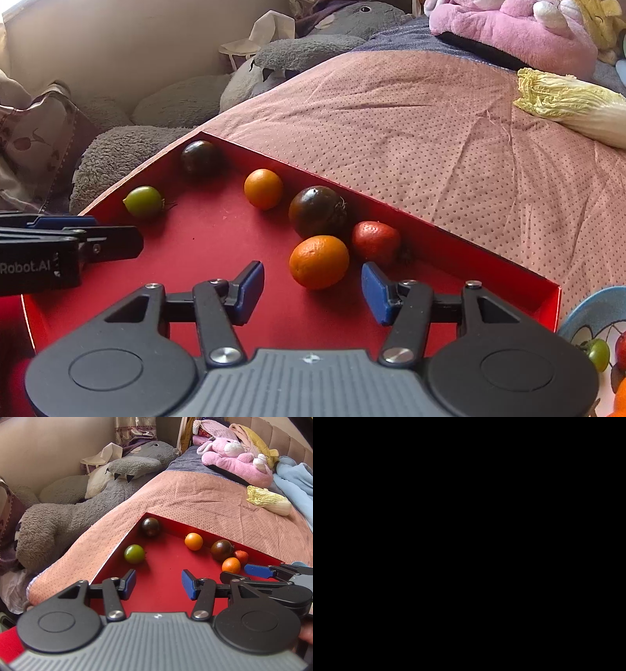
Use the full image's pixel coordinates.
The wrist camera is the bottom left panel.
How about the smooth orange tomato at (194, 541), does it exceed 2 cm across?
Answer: yes
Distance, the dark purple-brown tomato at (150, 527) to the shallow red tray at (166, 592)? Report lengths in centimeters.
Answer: 11.5 cm
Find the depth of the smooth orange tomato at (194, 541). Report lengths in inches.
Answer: 9.8 in
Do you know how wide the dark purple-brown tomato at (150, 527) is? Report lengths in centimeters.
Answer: 3.4 cm
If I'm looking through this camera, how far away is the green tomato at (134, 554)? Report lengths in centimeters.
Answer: 20.7 cm
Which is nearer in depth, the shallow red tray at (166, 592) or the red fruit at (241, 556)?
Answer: the shallow red tray
